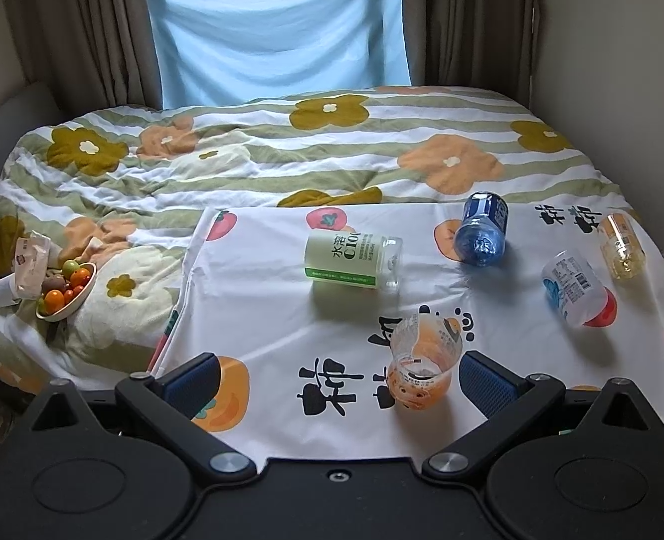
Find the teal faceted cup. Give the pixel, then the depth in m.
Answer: I don't see the teal faceted cup anywhere in the frame.
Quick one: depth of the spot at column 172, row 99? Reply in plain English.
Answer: Roughly 1.534 meters.
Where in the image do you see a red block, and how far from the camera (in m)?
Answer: This photo doesn't show any red block.
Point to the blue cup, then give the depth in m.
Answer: column 481, row 228, 0.421 meters
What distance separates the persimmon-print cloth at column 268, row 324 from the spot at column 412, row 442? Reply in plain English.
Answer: Around 0.206 meters, point to point.
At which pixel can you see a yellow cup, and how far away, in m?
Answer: column 620, row 246, 0.397 meters
